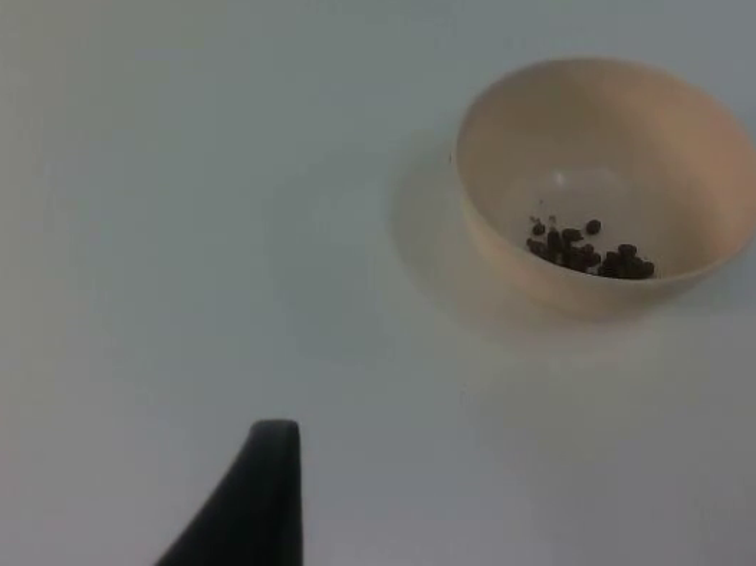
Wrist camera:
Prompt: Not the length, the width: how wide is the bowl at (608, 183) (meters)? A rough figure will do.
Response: Probably around 0.14 meters.

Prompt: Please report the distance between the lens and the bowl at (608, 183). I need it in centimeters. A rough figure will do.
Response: Approximately 50 centimeters.

